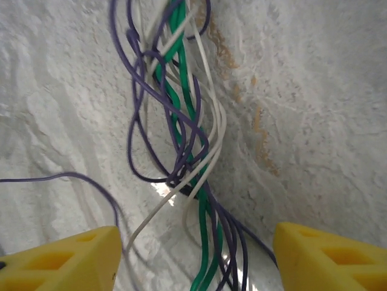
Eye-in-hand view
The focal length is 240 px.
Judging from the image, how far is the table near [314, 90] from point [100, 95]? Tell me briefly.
A string stretched from the table near [314, 90] to point [100, 95] would measure 11.4 centimetres.
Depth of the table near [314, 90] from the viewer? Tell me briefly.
Along the camera's viewing axis, the table near [314, 90] is 10.3 centimetres out.
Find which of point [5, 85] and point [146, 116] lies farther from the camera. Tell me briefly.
Checking point [5, 85] against point [146, 116], the farther from the camera turns out to be point [5, 85].
